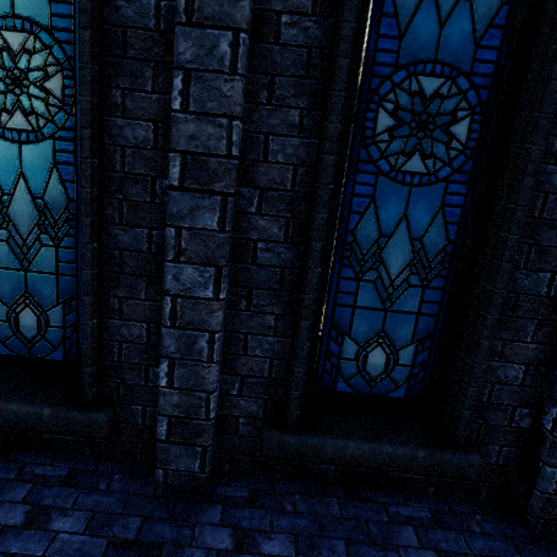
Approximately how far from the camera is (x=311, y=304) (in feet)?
9.54

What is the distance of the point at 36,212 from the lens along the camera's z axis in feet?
9.97

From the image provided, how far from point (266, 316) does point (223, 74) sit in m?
1.72

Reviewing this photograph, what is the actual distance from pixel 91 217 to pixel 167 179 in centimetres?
60

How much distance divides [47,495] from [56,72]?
10.5 ft

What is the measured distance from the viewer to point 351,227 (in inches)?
122

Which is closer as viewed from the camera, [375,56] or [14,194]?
[375,56]

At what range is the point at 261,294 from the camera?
3.01 meters

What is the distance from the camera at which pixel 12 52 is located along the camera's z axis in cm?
270

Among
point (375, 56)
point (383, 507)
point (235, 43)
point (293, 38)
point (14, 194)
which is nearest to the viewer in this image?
point (235, 43)

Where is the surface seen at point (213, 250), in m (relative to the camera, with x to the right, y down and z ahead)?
(-0.44, -0.20, 2.63)

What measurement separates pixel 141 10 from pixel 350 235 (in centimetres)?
214

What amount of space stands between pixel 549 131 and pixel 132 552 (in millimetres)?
4009

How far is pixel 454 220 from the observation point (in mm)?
3103

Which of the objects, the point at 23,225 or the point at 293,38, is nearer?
the point at 293,38

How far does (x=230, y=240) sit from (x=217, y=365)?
3.05ft

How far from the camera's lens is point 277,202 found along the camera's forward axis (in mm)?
2811

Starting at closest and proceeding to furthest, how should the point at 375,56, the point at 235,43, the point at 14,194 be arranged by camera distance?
the point at 235,43 < the point at 375,56 < the point at 14,194

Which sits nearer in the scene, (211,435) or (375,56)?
(375,56)

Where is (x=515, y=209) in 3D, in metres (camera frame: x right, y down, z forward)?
(1.62, -0.48, 2.74)

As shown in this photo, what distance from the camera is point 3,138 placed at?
288 centimetres

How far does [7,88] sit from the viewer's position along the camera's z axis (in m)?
2.77

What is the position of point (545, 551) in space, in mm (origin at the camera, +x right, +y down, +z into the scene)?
(2026, 2074, 3178)
